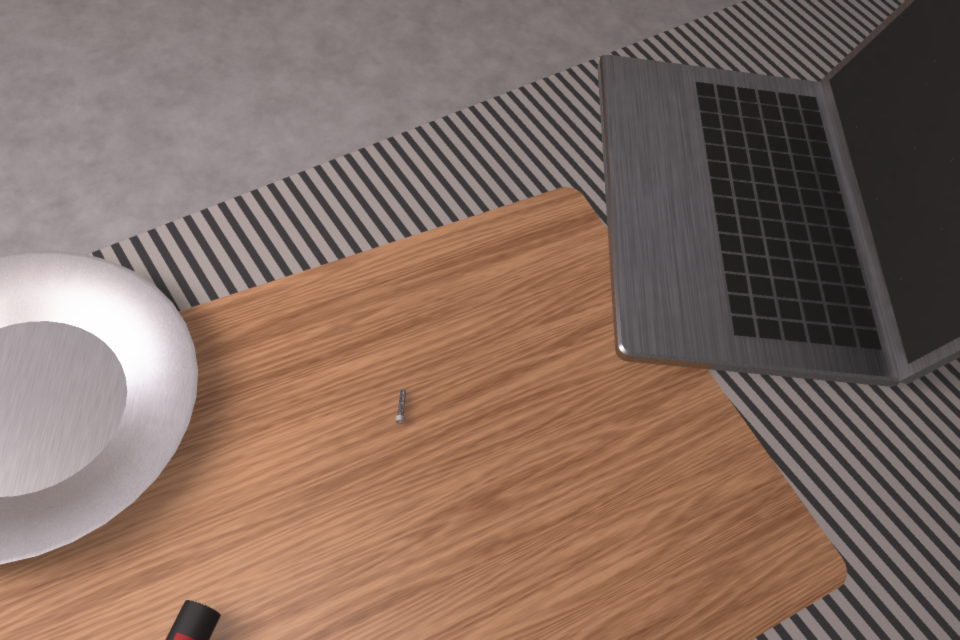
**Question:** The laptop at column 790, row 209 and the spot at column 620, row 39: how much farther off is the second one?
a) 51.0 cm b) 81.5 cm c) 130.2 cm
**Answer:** c)

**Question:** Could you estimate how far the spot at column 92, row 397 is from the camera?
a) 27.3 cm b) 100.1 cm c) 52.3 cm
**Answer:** c)

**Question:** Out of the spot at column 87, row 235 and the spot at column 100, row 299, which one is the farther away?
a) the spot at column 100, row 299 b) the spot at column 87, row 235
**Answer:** b)

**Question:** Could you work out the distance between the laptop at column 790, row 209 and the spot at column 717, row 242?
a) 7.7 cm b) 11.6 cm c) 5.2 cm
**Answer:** a)

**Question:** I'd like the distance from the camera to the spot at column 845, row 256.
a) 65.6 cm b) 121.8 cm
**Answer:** a)

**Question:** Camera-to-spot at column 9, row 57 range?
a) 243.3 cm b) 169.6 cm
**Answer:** b)

